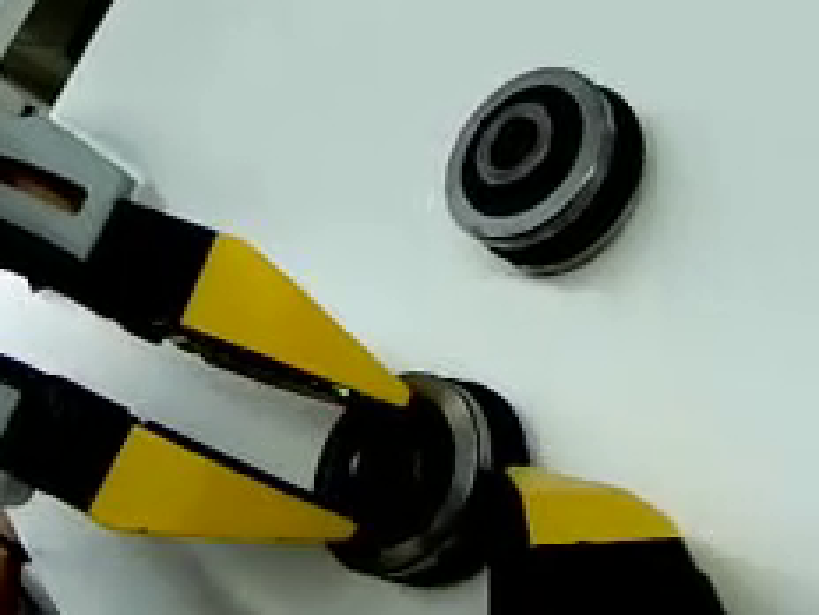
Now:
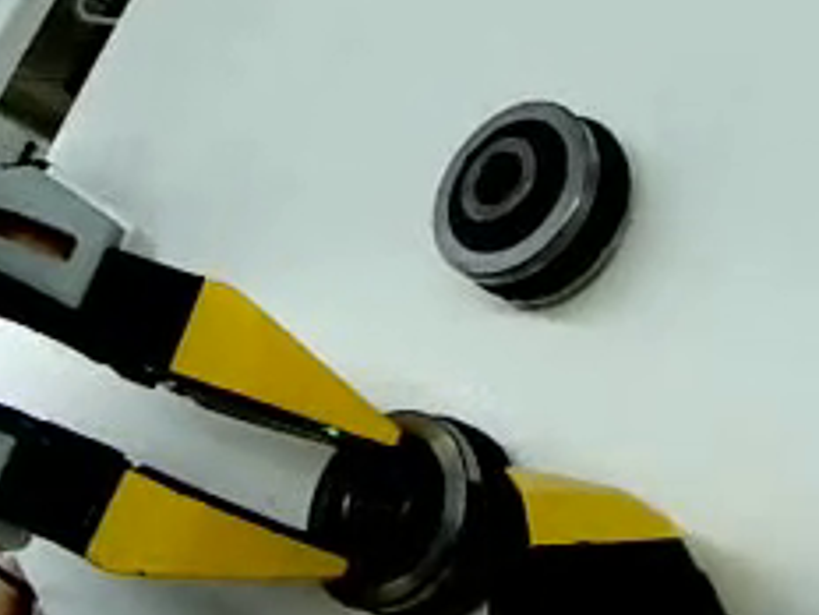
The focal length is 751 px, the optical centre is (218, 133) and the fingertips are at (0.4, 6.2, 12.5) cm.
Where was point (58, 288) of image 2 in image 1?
[67, 239]
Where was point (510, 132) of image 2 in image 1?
[526, 97]
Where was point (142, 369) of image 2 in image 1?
[151, 324]
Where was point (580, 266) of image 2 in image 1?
[592, 234]
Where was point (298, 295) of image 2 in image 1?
[309, 253]
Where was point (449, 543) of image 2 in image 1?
[456, 511]
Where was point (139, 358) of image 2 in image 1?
[147, 313]
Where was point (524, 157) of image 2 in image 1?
[540, 122]
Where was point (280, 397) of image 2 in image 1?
[291, 354]
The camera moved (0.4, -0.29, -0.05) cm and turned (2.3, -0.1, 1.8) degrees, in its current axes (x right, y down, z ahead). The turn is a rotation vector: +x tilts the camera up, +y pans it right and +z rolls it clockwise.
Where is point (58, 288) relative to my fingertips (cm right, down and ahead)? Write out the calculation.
Same point in image 1: (67, 239)
Lens distortion: too large to triangulate
Depth by eye ≈ 15.1 cm
Right of the camera = (x − centre x) × depth ÷ focal length = (58 − 218) × 15.1 ÷ 751 = -3.2 cm
Down from the camera = (y − centre y) × depth ÷ focal length = (288 − 133) × 15.1 ÷ 751 = 3.1 cm
Offset = (right, down, depth) − fingertips = (-3.2, 3.1, 15.1) − (0.4, 6.2, 12.5) = (-3.6, -3.1, 2.6) cm
Would closing now pinch that exact spot? no
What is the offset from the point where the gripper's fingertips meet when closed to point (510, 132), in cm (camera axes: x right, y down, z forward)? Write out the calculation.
Same point in image 1: (526, 97)
Lens distortion: too large to triangulate
Depth by eye ≈ 15.5 cm
Right of the camera ≈ 6.4 cm
Down from the camera ≈ 0.0 cm
Offset = (right, down, depth) − fingertips = (6.4, 0.0, 15.5) − (0.4, 6.2, 12.5) = (6.0, -6.2, 3.0) cm
Would closing now pinch that exact spot? no
